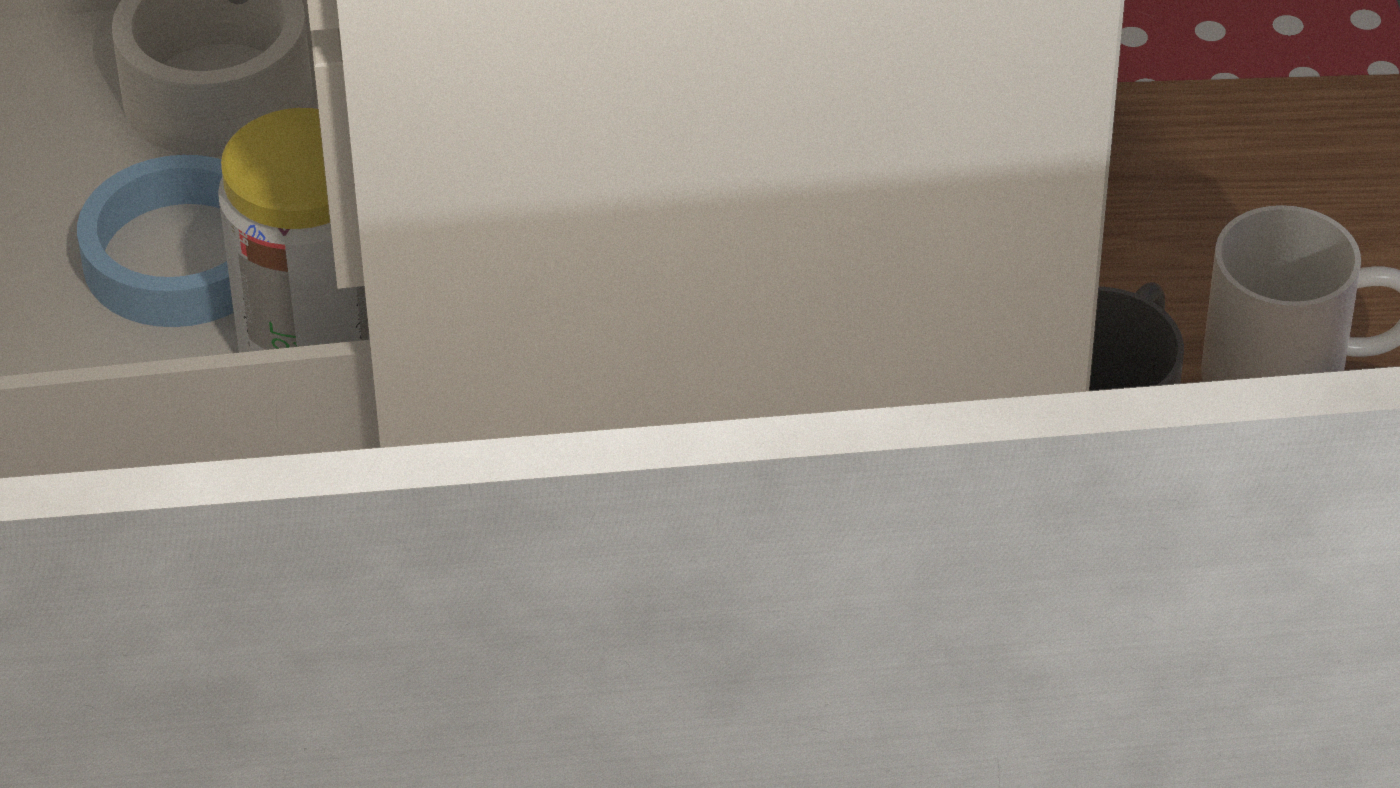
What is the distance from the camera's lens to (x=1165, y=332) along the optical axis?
1961 millimetres

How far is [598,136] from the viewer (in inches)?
62.65

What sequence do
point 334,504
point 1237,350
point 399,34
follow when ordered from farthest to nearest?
point 1237,350, point 399,34, point 334,504

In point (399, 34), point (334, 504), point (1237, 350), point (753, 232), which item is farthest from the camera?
point (1237, 350)

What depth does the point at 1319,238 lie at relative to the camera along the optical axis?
2.015 m

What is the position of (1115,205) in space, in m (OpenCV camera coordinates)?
(0.228, -0.103, 2.140)

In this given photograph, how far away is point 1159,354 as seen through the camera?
197.6cm

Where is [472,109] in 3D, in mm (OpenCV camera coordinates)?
(-92, -115, 1572)

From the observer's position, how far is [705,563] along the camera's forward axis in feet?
4.519

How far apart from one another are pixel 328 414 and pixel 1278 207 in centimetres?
55.5

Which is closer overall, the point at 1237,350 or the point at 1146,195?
the point at 1237,350

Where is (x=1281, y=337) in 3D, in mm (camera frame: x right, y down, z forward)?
(294, -29, 1977)

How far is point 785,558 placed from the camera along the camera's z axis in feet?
4.528

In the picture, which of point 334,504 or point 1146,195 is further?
point 1146,195

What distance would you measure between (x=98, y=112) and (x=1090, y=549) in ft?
2.435

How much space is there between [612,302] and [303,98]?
0.348 m

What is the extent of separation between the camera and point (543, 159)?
159.6 cm

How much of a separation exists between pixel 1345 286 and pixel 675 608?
679mm

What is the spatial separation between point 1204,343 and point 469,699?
2.371 feet

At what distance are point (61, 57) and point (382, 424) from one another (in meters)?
0.393

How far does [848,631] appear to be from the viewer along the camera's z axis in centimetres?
141.2

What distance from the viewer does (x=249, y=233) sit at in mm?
1747

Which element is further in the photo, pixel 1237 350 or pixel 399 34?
pixel 1237 350
